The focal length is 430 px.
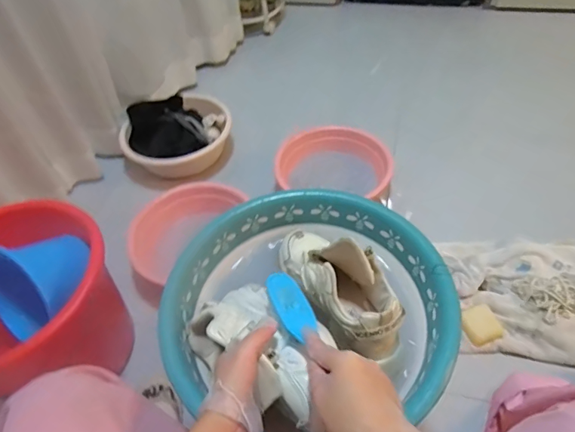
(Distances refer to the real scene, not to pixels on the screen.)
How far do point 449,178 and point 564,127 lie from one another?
1.681ft

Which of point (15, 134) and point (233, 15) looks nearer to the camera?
point (15, 134)

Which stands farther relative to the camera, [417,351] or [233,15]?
[233,15]

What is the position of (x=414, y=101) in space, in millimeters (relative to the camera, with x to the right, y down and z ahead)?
(600, -540, 2010)

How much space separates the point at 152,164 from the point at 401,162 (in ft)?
4.420

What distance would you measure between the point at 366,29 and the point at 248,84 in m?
0.616

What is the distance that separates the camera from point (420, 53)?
196.6cm

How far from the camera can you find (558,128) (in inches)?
73.22

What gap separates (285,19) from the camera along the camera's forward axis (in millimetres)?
1829

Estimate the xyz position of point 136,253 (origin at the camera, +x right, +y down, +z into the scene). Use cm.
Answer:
(-35.0, 8.7, 99.1)

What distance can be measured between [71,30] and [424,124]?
60.36 inches

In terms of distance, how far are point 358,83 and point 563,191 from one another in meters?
1.008

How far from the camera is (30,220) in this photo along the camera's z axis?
78.9cm

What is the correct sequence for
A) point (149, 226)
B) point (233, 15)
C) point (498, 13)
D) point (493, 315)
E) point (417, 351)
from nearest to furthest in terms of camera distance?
point (417, 351)
point (493, 315)
point (149, 226)
point (233, 15)
point (498, 13)

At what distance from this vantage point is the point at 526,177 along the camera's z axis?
1.908 meters

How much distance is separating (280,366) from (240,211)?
0.819 ft

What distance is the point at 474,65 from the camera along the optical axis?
6.351 ft

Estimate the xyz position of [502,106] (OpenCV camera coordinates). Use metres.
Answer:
(0.979, -0.495, 1.934)

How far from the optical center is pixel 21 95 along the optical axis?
40.60 inches

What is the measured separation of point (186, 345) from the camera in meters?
0.541

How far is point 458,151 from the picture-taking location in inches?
78.90

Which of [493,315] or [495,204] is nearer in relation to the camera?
[493,315]

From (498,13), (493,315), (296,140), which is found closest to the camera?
(493,315)
